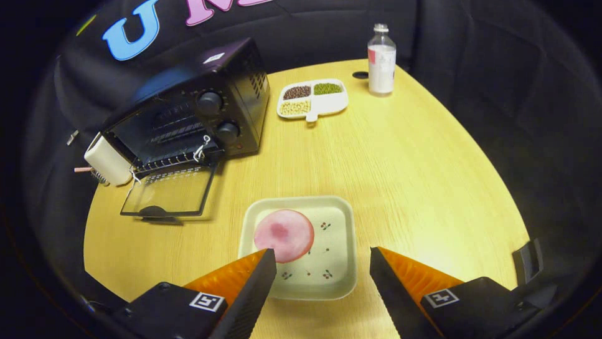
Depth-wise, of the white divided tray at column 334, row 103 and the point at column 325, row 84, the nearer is the white divided tray at column 334, row 103.
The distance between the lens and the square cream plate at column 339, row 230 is 23.4 centimetres.
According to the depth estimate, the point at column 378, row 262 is 11.7 centimetres from the camera.
